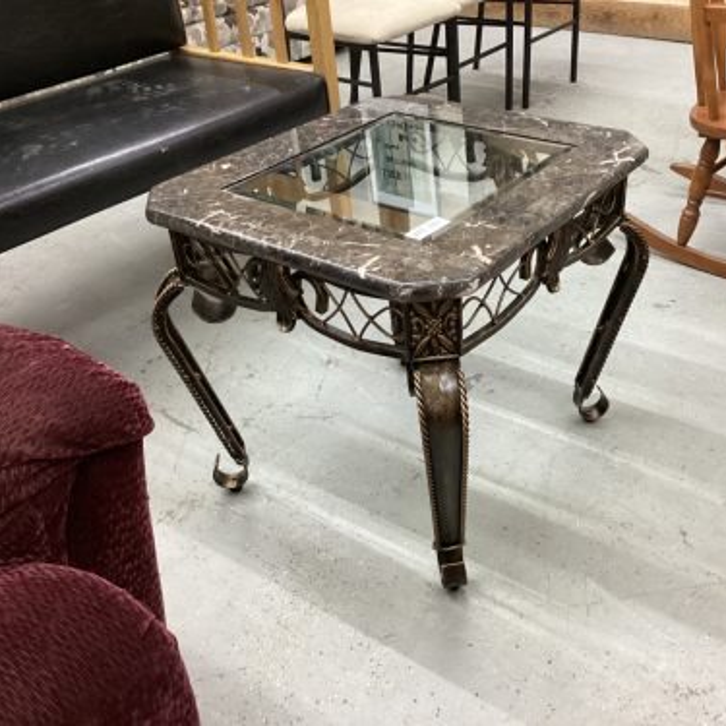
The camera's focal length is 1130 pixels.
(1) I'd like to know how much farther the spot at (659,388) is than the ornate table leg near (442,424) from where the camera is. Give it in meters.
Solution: around 0.68 metres
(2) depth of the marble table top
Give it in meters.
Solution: around 1.59 metres
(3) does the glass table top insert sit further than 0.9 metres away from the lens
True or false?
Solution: true
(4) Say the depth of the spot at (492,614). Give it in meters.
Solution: around 1.81 metres
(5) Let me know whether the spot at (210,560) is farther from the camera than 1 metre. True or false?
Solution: true
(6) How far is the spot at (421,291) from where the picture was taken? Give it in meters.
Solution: around 1.51 metres
